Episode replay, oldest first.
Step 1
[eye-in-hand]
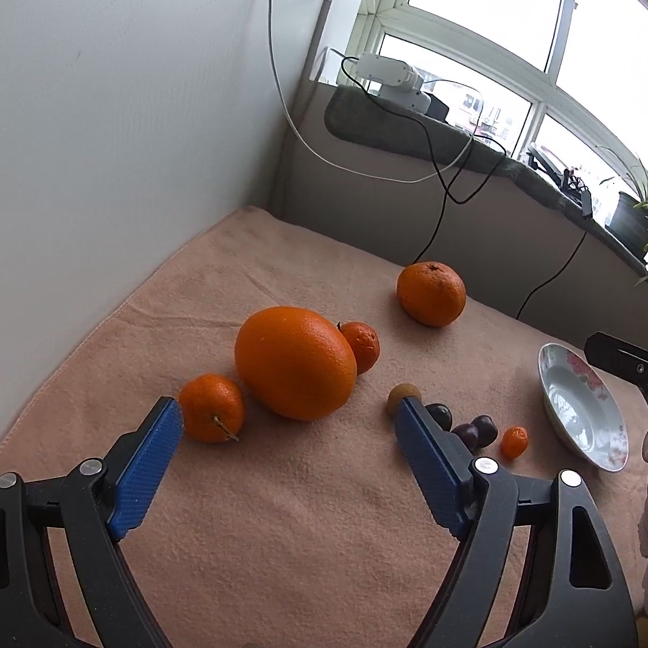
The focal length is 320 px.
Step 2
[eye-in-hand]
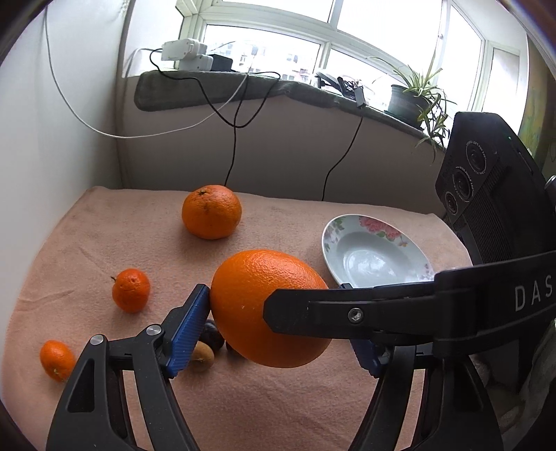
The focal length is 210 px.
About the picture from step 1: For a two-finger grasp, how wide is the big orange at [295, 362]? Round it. About 7cm.
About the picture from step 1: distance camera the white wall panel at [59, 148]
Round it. About 11cm.
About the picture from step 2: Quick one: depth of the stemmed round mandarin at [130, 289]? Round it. About 15cm.
